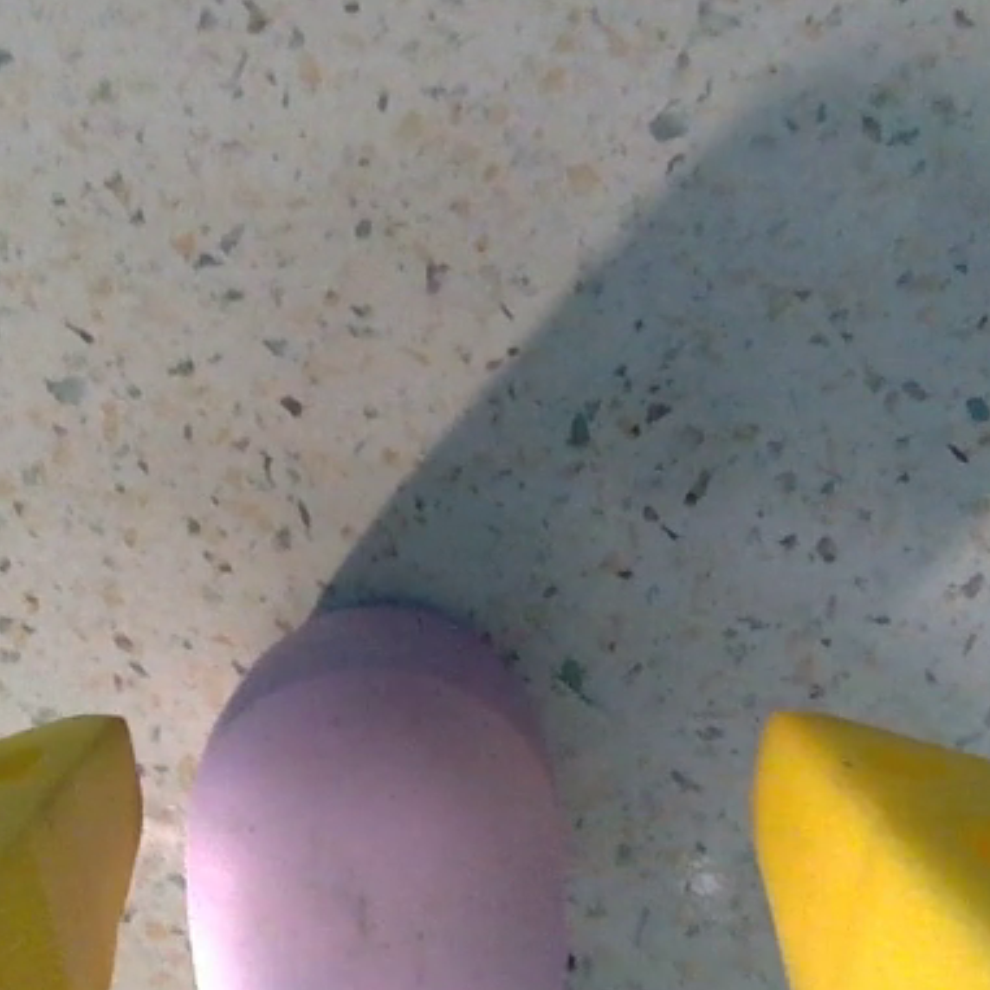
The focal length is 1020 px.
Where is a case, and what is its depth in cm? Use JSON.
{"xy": [375, 822], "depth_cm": 9.8}
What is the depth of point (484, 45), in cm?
11.6
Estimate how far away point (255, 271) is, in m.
0.120
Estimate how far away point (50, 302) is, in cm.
12.1
